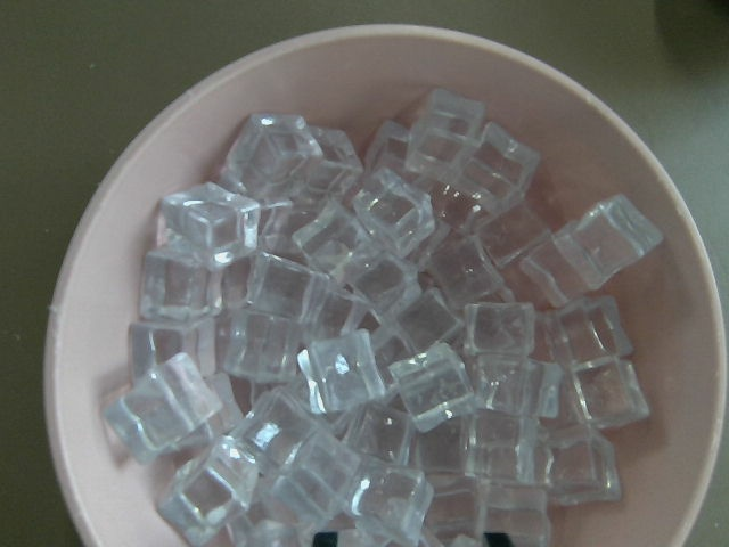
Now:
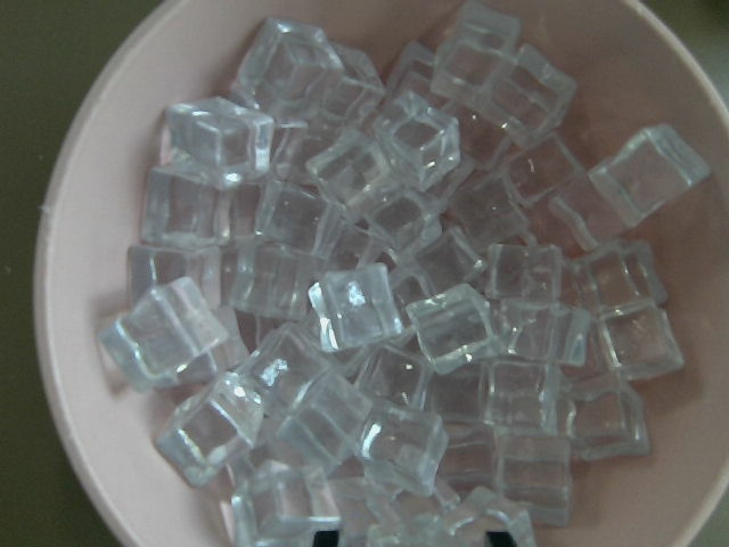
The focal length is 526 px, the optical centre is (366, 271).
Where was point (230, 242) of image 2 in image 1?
[223, 311]
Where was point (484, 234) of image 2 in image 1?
[461, 292]
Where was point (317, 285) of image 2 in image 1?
[304, 351]
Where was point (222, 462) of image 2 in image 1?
[221, 521]
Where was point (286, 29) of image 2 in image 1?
[269, 121]
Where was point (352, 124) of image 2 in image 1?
[335, 196]
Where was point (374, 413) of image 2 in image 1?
[362, 468]
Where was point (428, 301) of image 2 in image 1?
[410, 361]
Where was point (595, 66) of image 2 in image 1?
[555, 142]
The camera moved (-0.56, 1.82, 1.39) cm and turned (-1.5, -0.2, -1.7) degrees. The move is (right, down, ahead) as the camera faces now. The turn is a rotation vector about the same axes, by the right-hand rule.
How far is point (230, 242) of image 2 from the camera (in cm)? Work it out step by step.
Match in image 1: (223, 311)
Lens distortion: small
With the camera's turn undone = (223, 311) rotated by (1.5, 0.2, 1.7) degrees = (224, 293)
Shift in y = 293 - 242 = 51 px
Pixels from centre = 293 - 271 = 22 px
Depth = (focal length × move down - pixels from centre × move ahead) / shift = (526 × 1.82 - 22 × 1.39) / 51 = (957.32 - 30.58) / 51 = 926.74 / 51 = 18.2 cm
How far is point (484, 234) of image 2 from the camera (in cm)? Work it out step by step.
Match in image 1: (461, 292)
Lens distortion: small
With the camera's turn undone = (461, 292) rotated by (1.5, 0.2, 1.7) degrees = (462, 281)
Shift in y = 281 - 234 = 47 px
Pixels from centre = 281 - 271 = 10 px
Depth = (focal length × move down - pixels from centre × move ahead) / shift = (526 × 1.82 - 10 × 1.39) / 47 = (957.32 - 13.9) / 47 = 943.42 / 47 = 20.1 cm
